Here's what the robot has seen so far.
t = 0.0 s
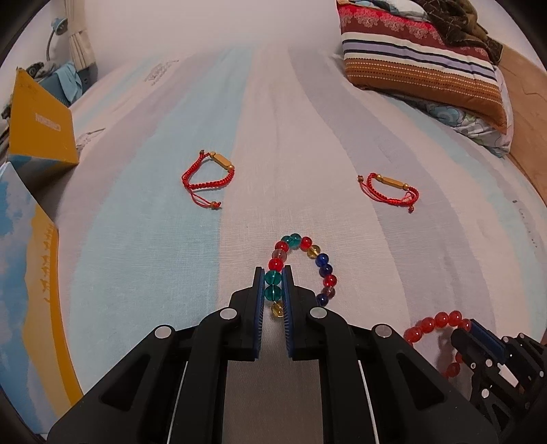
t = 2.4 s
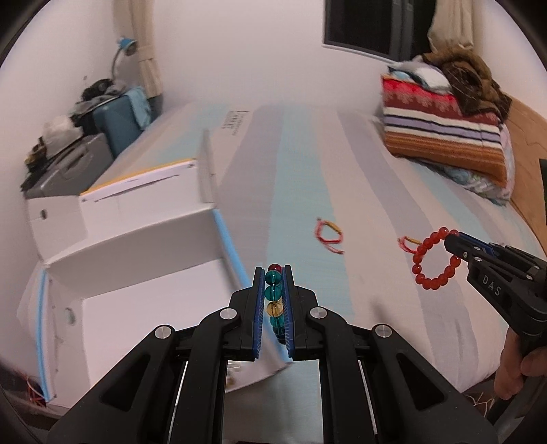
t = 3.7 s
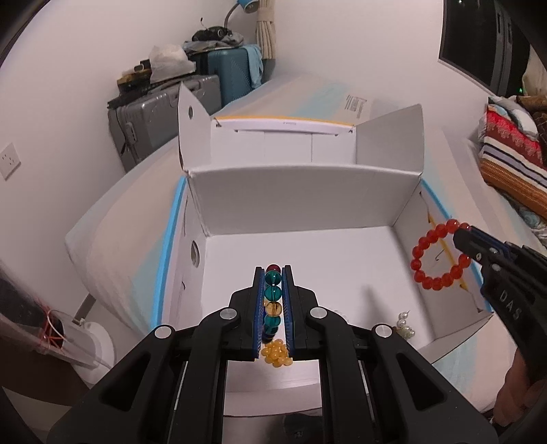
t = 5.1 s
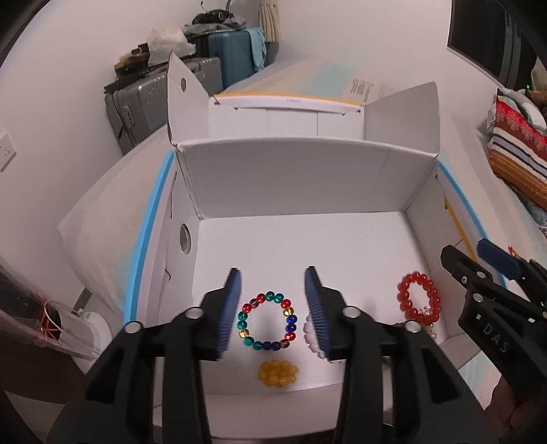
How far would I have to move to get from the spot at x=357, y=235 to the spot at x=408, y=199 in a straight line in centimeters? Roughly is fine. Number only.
11

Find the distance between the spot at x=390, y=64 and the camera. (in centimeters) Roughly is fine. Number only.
75

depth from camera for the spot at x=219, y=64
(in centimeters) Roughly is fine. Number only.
67

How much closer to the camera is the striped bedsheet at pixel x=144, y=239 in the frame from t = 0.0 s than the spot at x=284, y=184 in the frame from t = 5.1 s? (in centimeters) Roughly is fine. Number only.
8

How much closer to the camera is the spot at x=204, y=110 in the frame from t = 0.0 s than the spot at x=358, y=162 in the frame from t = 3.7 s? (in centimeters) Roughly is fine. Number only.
11

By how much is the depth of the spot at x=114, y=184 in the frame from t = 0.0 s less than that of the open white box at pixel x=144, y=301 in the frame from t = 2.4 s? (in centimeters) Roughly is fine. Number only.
9

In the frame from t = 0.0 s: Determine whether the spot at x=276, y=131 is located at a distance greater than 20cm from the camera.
Yes.

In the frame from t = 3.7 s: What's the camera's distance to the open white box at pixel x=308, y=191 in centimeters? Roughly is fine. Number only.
26

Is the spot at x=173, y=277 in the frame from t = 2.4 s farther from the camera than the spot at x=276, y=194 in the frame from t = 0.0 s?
Yes.

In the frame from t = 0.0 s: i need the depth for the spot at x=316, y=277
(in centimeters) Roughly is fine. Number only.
15

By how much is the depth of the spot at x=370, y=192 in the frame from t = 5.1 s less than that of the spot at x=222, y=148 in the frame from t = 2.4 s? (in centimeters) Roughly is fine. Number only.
47

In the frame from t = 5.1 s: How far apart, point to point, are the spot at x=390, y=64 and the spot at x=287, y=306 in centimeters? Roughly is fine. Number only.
127

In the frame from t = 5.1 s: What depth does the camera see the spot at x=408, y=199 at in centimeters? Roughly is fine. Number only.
28

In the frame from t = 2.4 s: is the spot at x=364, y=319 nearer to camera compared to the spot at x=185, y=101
Yes.

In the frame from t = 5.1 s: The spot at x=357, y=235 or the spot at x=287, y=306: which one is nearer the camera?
spot at x=287, y=306

